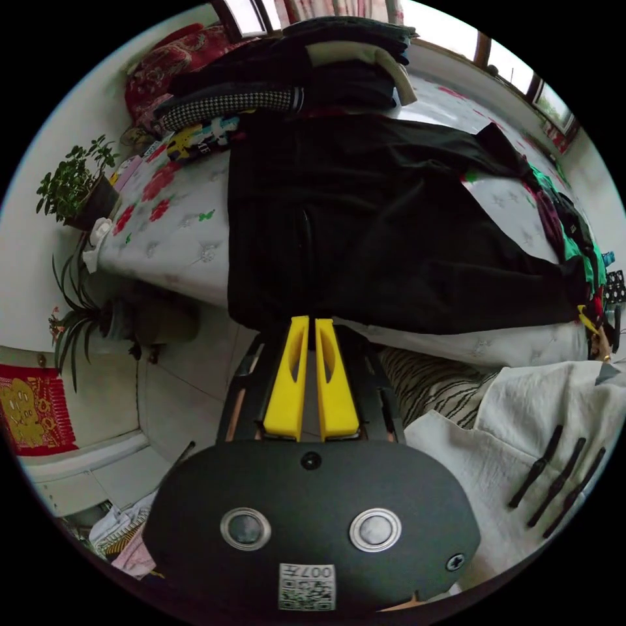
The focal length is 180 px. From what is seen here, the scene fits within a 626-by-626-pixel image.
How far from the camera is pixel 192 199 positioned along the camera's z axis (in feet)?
1.25

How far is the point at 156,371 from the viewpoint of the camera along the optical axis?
1.34 meters

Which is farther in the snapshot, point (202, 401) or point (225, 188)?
point (202, 401)

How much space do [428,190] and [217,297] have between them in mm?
499

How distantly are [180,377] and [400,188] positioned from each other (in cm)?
192.0

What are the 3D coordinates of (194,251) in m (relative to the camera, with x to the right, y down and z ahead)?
(-0.273, -0.150, 0.345)

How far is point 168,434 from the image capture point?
1.26 metres

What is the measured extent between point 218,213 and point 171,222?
17.9cm

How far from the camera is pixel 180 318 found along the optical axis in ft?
3.72

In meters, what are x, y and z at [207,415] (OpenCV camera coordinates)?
(-0.928, 0.838, 1.281)

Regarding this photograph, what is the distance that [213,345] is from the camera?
1366 millimetres

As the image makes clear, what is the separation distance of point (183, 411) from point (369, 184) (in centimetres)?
200.1

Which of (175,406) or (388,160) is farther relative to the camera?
(175,406)

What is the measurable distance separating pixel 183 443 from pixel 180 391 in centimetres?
56.5

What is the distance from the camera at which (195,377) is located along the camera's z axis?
1.33m

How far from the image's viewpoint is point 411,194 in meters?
0.28

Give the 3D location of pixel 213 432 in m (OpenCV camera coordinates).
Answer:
(-0.885, 0.999, 1.254)

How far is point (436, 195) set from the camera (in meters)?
0.28

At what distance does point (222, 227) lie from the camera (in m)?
0.34

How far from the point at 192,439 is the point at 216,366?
2.725 feet

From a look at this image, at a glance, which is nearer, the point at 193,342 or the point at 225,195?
the point at 225,195
